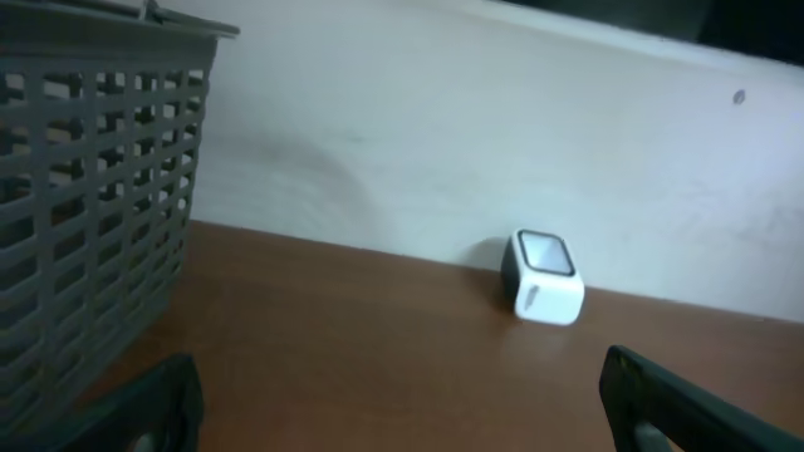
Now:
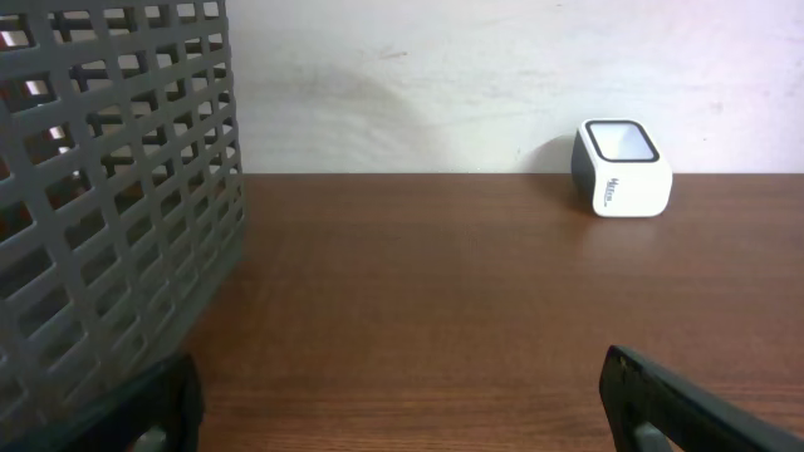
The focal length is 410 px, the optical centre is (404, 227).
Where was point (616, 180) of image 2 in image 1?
[537, 287]
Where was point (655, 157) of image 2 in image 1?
[571, 272]
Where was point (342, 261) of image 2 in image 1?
[271, 328]
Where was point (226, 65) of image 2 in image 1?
[198, 125]
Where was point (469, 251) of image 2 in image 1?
[396, 335]
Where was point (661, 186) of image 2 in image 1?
[574, 299]
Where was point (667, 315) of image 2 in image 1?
[565, 422]
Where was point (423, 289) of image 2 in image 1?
[347, 368]
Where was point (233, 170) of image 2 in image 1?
[179, 224]
